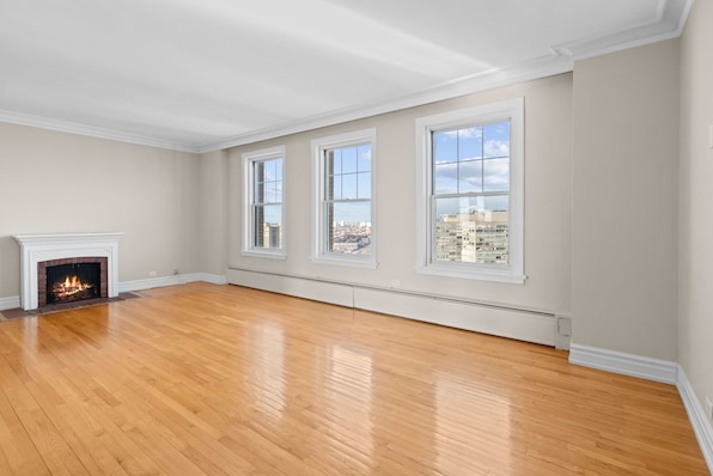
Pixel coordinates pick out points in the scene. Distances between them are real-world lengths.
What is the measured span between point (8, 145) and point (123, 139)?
1541 mm

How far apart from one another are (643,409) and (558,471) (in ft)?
3.53

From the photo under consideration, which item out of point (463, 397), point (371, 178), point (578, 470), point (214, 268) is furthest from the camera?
point (214, 268)

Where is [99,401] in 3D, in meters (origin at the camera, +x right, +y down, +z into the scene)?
(-1.73, 1.10, 2.64)

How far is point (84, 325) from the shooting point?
456 centimetres

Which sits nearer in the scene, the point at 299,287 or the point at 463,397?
the point at 463,397

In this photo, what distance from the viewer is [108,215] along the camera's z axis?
650 centimetres

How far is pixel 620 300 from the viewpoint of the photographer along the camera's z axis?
319 centimetres

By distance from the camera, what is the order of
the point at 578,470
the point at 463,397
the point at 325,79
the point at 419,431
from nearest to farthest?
the point at 578,470, the point at 419,431, the point at 463,397, the point at 325,79

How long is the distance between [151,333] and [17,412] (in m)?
1.80

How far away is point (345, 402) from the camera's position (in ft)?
8.69

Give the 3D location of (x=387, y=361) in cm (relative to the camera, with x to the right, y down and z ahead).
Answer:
(26, 107, 342)

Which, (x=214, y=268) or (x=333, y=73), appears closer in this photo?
(x=333, y=73)

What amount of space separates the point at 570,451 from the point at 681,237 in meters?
1.85

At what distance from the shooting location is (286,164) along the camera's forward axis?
20.9 ft

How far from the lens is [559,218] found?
3790 mm

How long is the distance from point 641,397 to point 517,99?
9.23 ft

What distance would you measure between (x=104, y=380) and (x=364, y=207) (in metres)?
3.57

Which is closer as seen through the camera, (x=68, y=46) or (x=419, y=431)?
(x=419, y=431)

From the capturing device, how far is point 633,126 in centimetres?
311

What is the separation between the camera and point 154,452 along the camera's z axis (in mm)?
2055

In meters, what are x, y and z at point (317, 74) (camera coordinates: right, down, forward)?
(-0.39, -1.65, 3.98)

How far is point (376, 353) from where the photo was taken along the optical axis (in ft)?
11.9
